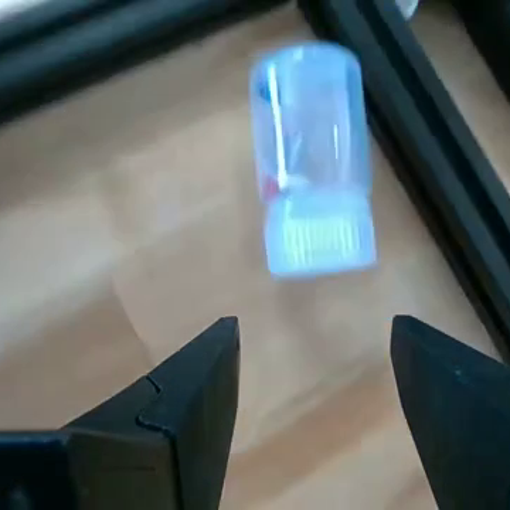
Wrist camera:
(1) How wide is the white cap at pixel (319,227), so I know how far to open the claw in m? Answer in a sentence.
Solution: The white cap at pixel (319,227) has a width of 0.033m.
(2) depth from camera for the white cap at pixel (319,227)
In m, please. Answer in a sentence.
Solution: Seen from the camera, the white cap at pixel (319,227) lies at a depth of 0.135m.
